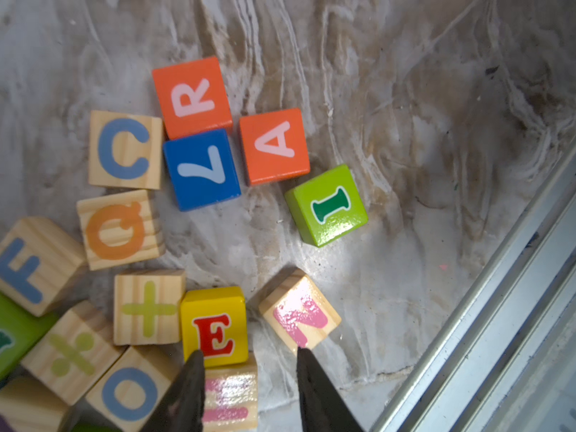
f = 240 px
Measured across, the blue block @ column 198, row 158 comes to 2.9cm.
From where the picture was taken, the blue block @ column 198, row 158 is about 11.0cm away.
